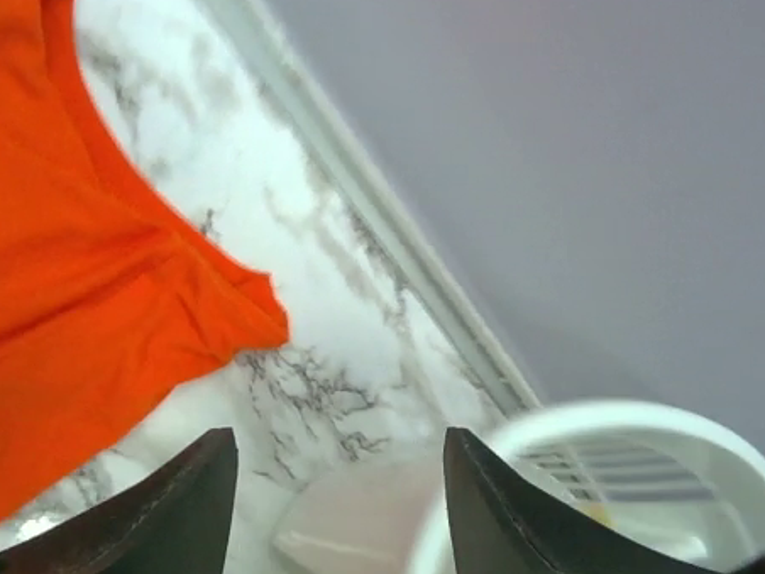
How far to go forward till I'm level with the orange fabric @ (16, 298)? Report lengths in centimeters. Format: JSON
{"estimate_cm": 12.2}

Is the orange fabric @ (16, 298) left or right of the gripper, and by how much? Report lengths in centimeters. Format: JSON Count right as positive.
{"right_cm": -14.3}

